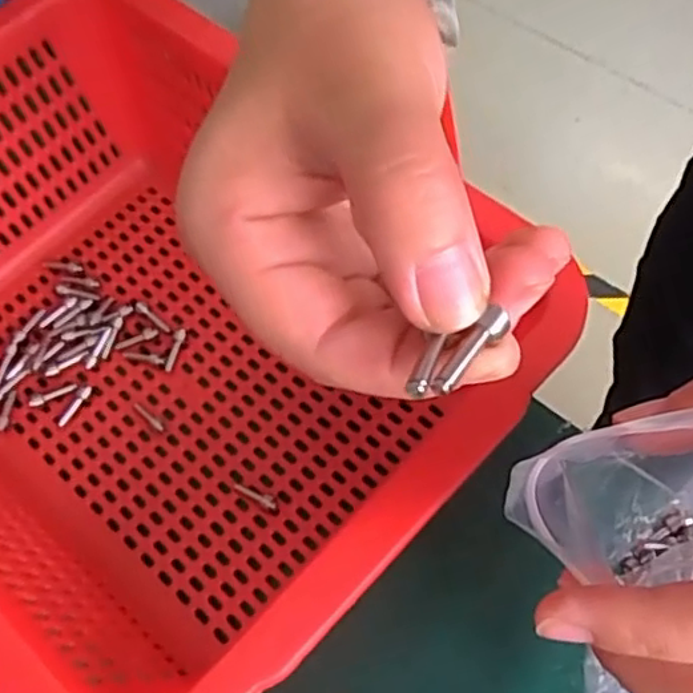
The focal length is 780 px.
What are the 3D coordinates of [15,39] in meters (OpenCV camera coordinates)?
(-0.147, -0.136, 0.382)

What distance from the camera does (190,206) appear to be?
0.558 feet

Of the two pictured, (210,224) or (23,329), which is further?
(23,329)

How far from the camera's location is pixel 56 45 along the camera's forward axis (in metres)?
0.395

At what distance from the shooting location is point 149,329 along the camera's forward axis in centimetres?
39.6

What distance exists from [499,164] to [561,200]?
124mm

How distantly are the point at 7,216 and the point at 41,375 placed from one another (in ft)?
0.278

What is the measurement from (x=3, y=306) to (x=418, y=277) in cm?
32.7

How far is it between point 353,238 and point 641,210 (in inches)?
47.15

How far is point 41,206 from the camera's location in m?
0.422

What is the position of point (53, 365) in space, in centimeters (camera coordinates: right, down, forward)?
(-14.0, 1.1, 39.1)

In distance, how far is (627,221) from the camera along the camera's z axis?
1.254m

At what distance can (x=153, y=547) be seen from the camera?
0.340 m

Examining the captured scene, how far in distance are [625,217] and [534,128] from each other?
233 millimetres

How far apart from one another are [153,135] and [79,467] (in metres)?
0.179

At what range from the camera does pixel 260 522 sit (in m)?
0.341

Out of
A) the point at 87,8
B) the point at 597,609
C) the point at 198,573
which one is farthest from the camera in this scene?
the point at 87,8

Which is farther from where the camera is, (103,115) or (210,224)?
(103,115)

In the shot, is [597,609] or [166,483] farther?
[166,483]

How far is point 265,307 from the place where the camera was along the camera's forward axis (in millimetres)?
167

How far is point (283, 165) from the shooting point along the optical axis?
0.168 metres

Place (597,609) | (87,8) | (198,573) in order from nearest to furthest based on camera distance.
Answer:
(597,609), (198,573), (87,8)

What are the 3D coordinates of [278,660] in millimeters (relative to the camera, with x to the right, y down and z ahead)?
(-19, 92, 221)
